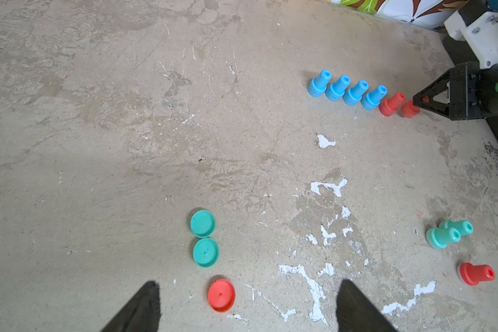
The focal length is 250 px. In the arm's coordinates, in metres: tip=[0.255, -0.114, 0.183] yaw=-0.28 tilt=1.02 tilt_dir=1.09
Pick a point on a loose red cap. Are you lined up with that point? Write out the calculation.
Loose red cap: at (221, 295)
Going straight down, the gripper lands at: (194, 303)
Offset right in the image ~ 0.025 m
Offset up in the image ~ 0.005 m
Image right, in the arm's axes = (cos(yaw), sin(yaw)) = (cos(-0.28), sin(-0.28)) = (0.961, -0.276)
Image up, in the arm's axes = (-sin(yaw), cos(yaw)) = (0.276, 0.961)
Move = offset right * image right + offset up * image up = 0.025 * (0.961, -0.276) + 0.005 * (0.276, 0.961) = (0.025, -0.002) m
Goal = tip + move = (0.255, -0.114) + (0.025, -0.002) = (0.280, -0.116) m
Distance to move = sqrt(0.025**2 + (-0.002)**2) = 0.025 m
Lined up (within 0.02 m)? 0.025 >= 0.02, so no
